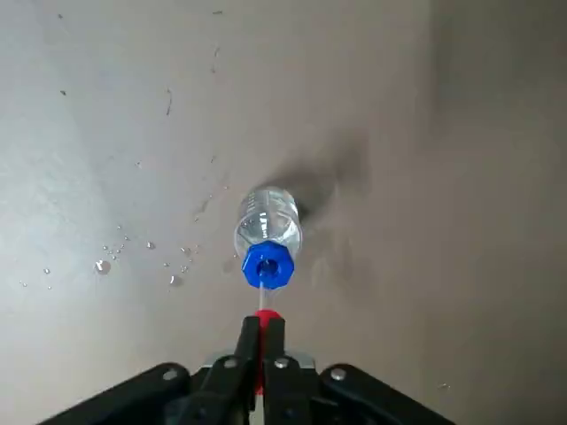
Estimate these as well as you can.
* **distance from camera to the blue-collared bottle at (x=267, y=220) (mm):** 269
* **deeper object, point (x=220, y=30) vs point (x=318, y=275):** point (x=318, y=275)
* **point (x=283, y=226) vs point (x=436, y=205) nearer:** point (x=283, y=226)
